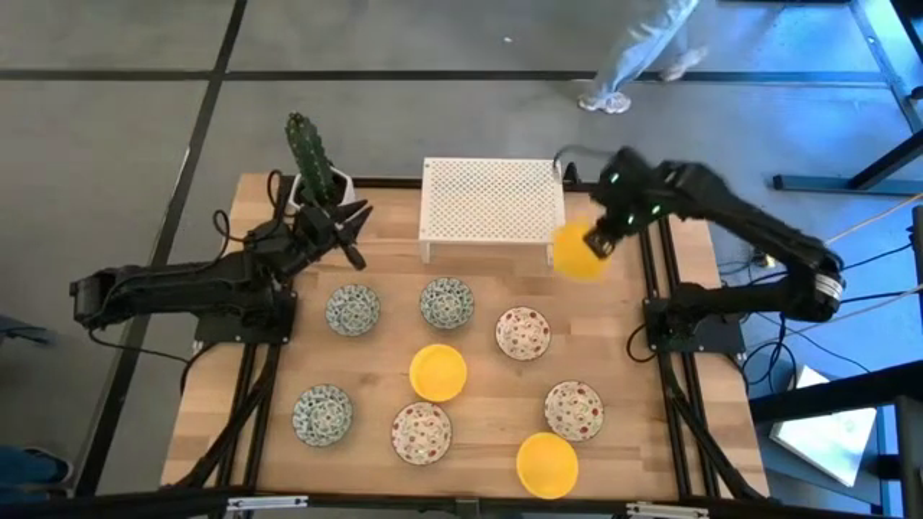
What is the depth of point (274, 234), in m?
0.756
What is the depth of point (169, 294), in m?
0.837
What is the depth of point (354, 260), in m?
0.825
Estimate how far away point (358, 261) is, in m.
0.825
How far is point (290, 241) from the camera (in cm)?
78.2
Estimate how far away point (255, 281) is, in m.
0.805
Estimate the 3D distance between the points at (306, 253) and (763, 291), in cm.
78.9
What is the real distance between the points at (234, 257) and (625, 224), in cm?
69.6
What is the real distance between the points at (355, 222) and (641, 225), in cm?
51.5
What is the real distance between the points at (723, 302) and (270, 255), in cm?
79.7
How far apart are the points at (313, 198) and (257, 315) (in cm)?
26.9
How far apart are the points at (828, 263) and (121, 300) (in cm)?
111.6
